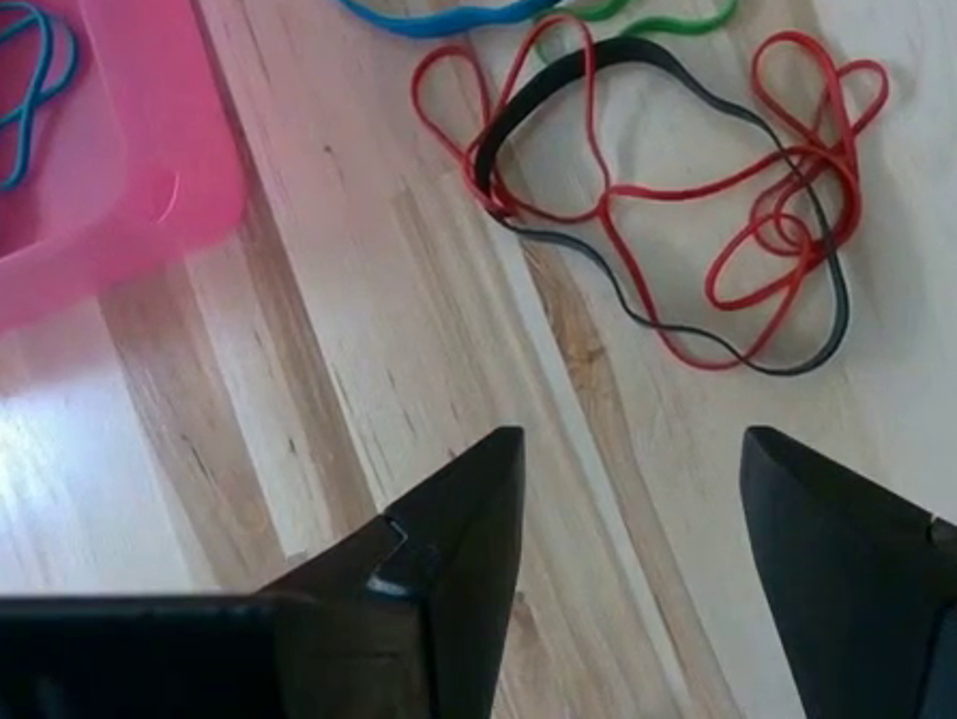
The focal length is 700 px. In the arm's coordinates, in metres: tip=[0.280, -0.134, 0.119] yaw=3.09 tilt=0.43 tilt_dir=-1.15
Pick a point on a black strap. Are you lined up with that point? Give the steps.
Black strap: pixel (625, 48)
Where the gripper would land: (695, 410)
Error right in the image: about -0.021 m
Error up in the image: about 0.124 m
Image right, in the arm's axes = (cos(yaw), sin(yaw)) = (cos(3.09), sin(3.09)) = (-0.999, 0.052)
Image up, in the arm's axes = (-sin(yaw), cos(yaw)) = (-0.052, -0.999)
Move = error right * image right + error up * image up = -0.021 * (-0.999, 0.052) + 0.124 * (-0.052, -0.999) = (0.015, -0.125) m
New position = tip + move = (0.280, -0.134) + (0.015, -0.125) = (0.295, -0.259) m
Distance to move = sqrt(0.015^2 + (-0.125)^2) = 0.126 m
Lined up (within 0.02 m)? 0.126 >= 0.02, so no
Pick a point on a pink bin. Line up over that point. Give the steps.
Pink bin: pixel (129, 196)
Where the gripper would land: (695, 410)
Error right in the image: about -0.166 m
Error up in the image: about 0.068 m
Image right, in the arm's axes = (cos(yaw), sin(yaw)) = (cos(3.09), sin(3.09)) = (-0.999, 0.052)
Image up, in the arm's axes = (-sin(yaw), cos(yaw)) = (-0.052, -0.999)
Move = error right * image right + error up * image up = -0.166 * (-0.999, 0.052) + 0.068 * (-0.052, -0.999) = (0.162, -0.077) m
New position = tip + move = (0.280, -0.134) + (0.162, -0.077) = (0.442, -0.211) m
Distance to move = sqrt(0.162^2 + (-0.077)^2) = 0.179 m
Already lined up (within 0.02 m)? 0.179 >= 0.02, so no
